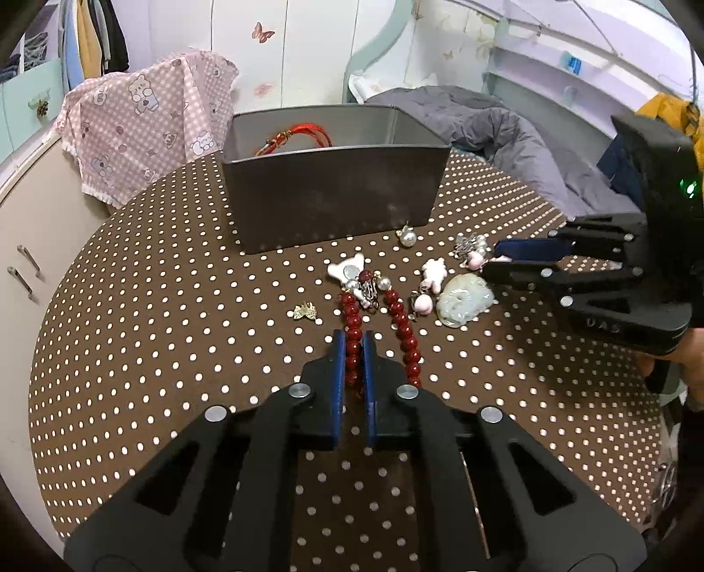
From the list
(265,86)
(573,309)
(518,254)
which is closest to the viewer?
(573,309)

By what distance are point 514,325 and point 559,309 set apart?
42mm

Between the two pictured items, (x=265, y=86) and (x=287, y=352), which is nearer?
(x=287, y=352)

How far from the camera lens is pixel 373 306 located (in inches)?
5.91

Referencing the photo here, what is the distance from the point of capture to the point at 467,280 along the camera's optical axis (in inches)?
6.44

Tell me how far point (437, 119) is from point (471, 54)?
3.391 ft

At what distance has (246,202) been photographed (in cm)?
14.1

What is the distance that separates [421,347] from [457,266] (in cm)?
7.0

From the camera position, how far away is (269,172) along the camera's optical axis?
0.132m

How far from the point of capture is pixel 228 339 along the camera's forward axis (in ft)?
0.429

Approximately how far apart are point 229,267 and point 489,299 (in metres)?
0.167

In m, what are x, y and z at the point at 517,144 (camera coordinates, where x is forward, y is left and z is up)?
(0.759, -0.580, 0.450)

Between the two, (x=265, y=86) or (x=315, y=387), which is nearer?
(x=315, y=387)

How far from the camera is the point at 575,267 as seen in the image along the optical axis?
19.9 centimetres

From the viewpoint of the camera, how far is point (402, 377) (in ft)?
0.285

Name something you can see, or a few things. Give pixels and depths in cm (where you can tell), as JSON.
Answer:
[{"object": "little gold charm", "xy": [305, 310], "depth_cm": 14.6}, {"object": "worktop", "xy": [154, 335], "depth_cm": 12.4}, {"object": "red bead bracelet", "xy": [398, 315]}]

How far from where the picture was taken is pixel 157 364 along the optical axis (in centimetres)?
11.3

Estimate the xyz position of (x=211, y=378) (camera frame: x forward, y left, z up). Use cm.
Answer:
(11.5, 7.0, -5.3)
